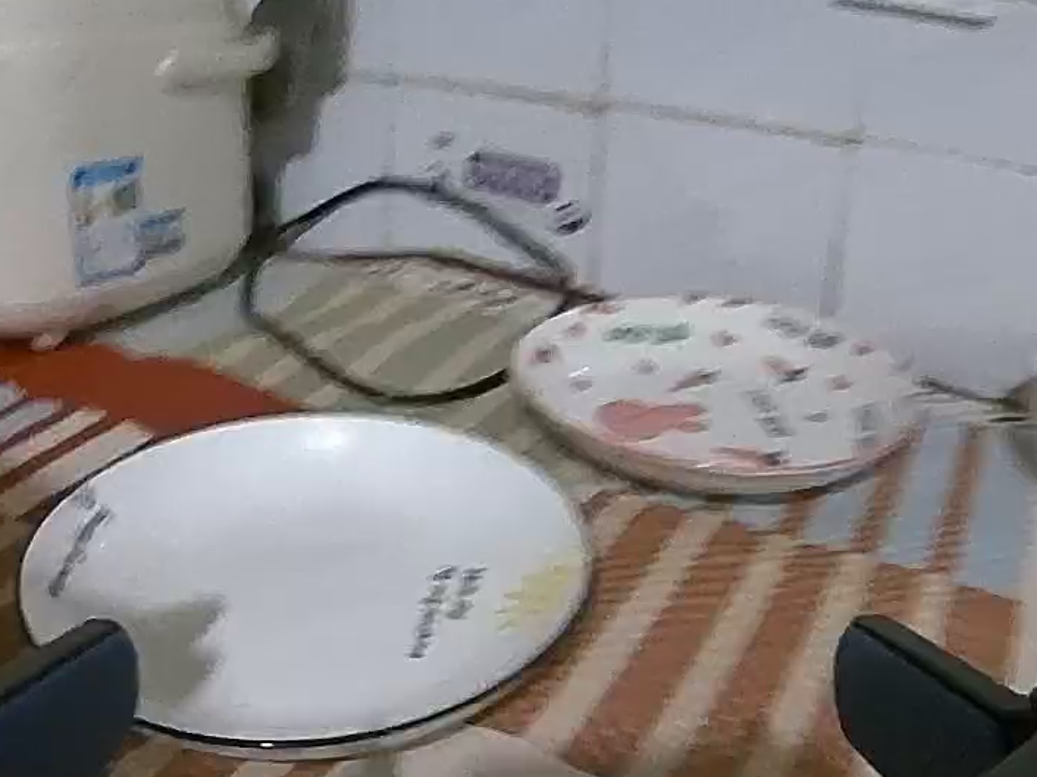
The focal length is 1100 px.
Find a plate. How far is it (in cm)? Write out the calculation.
Location: (331, 580)
Edge pixels: (22, 610), (591, 561)
Apparent span = √((591 − 22)² + (610 − 561)²) = 571 px
True span ≈ 19.4 cm
Distance = focal length × true span ÷ apparent span = 1100 × 19.4 ÷ 571 = 37.4 cm
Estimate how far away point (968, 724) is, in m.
0.099
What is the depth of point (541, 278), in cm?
69.4
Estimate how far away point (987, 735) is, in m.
0.096
